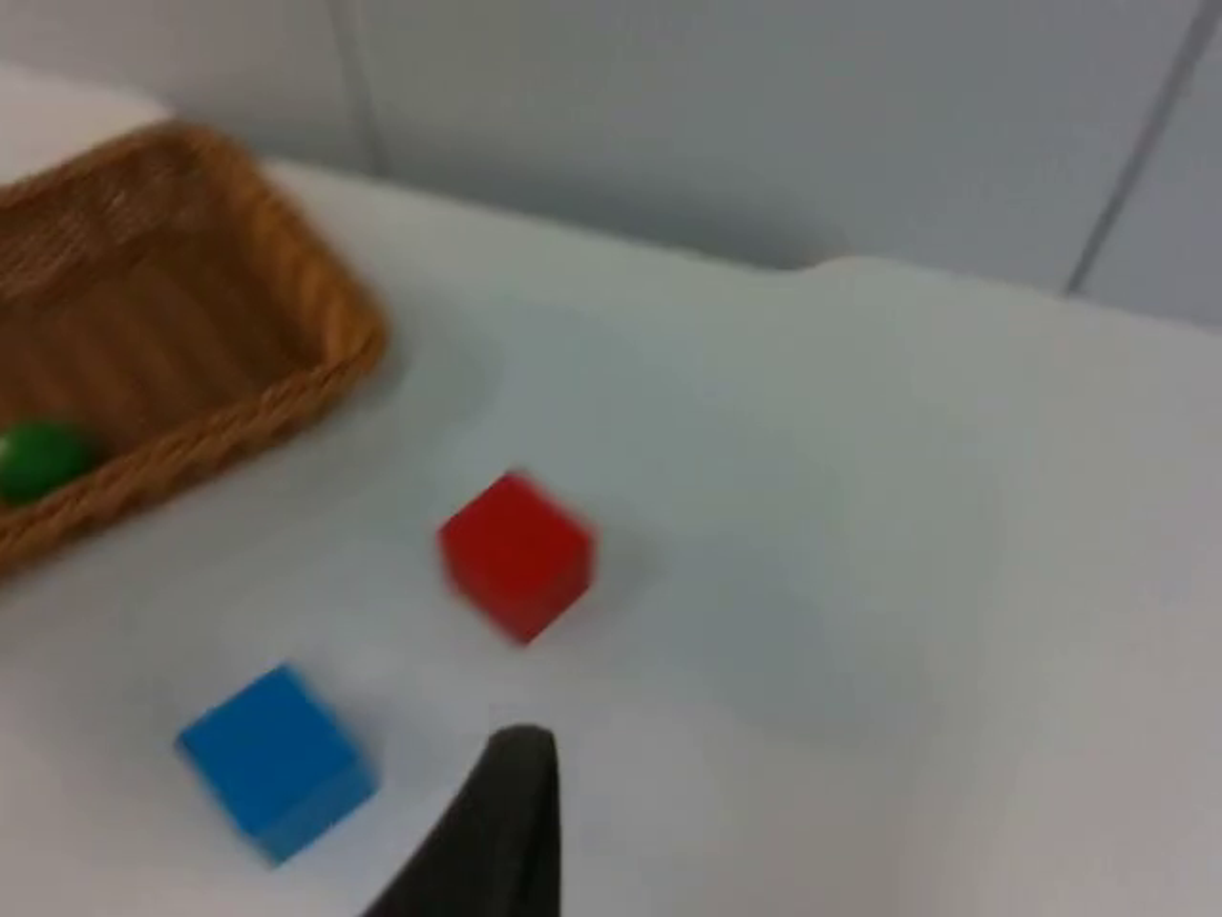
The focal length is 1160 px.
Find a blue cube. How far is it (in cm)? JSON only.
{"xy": [273, 753], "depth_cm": 43.0}
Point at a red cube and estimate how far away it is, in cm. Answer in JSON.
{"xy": [520, 554], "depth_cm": 48.2}
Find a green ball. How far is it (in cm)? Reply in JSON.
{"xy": [44, 453], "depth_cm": 51.4}
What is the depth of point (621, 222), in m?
0.690
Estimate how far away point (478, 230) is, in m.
0.659
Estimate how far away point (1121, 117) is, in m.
0.537
